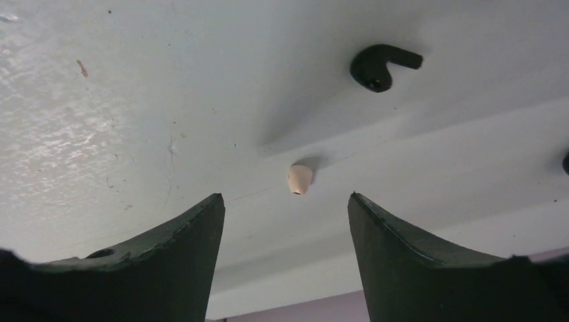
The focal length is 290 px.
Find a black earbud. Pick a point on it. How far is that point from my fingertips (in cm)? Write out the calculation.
Where the fingertips would meet: pixel (285, 195), depth ≈ 14.9 cm
Black earbud: pixel (381, 66), depth ≈ 11.2 cm
Ahead = object depth - fingertip depth = 11.2 - 14.9 = -3.7 cm
Right of the fingertips ≈ 3.7 cm
Down from the fingertips ≈ -5.5 cm
Straight-line distance = √(ahead² + right² + down²) = √((-3.7)² + 3.7² + (-5.5)²) = 7.6 cm
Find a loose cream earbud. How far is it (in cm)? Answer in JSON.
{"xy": [299, 178], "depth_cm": 17.3}
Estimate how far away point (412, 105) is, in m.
0.147
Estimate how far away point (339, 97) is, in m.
0.136
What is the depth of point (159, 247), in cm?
7.5
